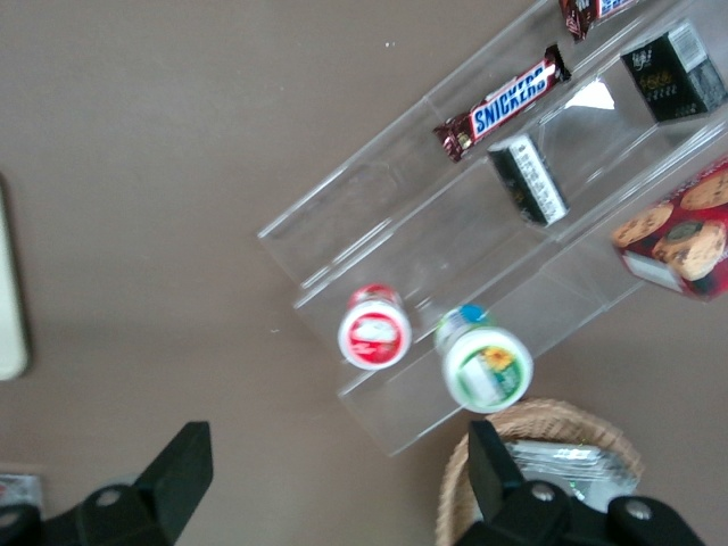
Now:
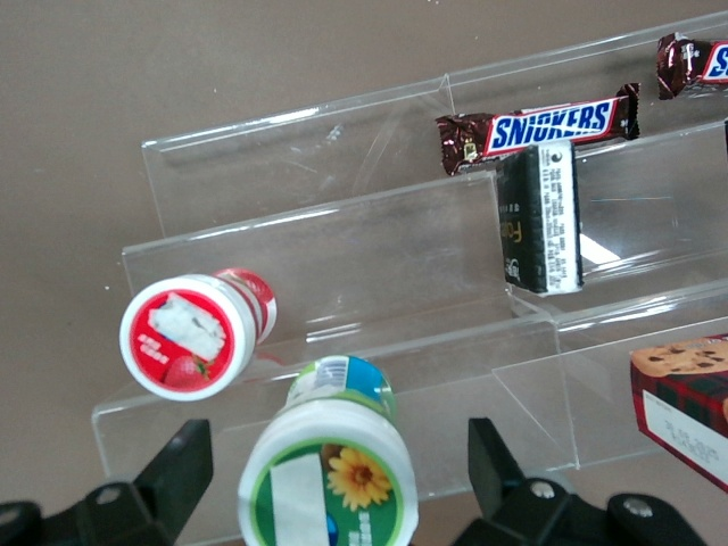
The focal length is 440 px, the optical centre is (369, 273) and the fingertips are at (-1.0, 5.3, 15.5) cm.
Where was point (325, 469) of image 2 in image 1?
[480, 361]
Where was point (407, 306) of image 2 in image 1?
[472, 260]
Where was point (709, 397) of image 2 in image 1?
[647, 250]
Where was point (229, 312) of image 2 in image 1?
[391, 314]
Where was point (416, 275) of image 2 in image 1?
[468, 240]
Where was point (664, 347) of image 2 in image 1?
[626, 225]
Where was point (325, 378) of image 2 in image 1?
[455, 323]
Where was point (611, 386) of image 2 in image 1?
[607, 255]
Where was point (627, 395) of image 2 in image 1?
[616, 258]
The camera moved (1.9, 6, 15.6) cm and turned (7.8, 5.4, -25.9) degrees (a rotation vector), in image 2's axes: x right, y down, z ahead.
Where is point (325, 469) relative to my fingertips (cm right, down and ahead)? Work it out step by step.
Same point in image 1: (480, 361)
Lens distortion: small
Corrected for the turn = (480, 361) rotated by (-7.8, -5.4, 25.9) degrees = (378, 454)
Shift in x = 378 − 325 = 53 px
Pixels from centre = 378 − 369 = 9 px
Depth = (focal length × move right − pixels from centre × move ahead) ÷ shift = (440 × 1.9 − 9 × 15.6) ÷ 53 = (836 − 140.4) ÷ 53 = 695.6 ÷ 53 = 13.1 cm
Right of the camera = (x − centre x) × depth ÷ focal length = (325 − 369) × 13.1 ÷ 440 = -1.3 cm
Down from the camera = (y − centre y) × depth ÷ focal length = (469 − 273) × 13.1 ÷ 440 = 5.8 cm
Offset = (right, down, depth) − fingertips = (-1.3, 5.8, 13.1) − (-1.0, 5.3, 15.5) = (-0.3, 0.5, -2.4) cm
Would closing now pinch that exact spot? yes
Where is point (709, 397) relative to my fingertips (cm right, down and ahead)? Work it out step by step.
Same point in image 1: (647, 250)
Lens distortion: small
Corrected for the turn = (647, 250) rotated by (-7.8, -5.4, 25.9) degrees = (568, 419)
Shift in x = 568 − 709 = -141 px
Pixels from centre = 568 − 369 = 199 px
Depth = (focal length × move right − pixels from centre × move ahead) ÷ shift = (440 × 1.9 − 199 × 15.6) ÷ (-141) = (836 − 3104.4) ÷ (-141) = -2268.4 ÷ (-141) = 16.1 cm
Right of the camera ≈ 12.6 cm
Down from the camera ≈ 4.6 cm
Offset = (right, down, depth) − fingertips = (12.6, 4.6, 16.1) − (-1.0, 5.3, 15.5) = (13.6, -0.7, 0.6) cm
Would closing now pinch that exact spot? no
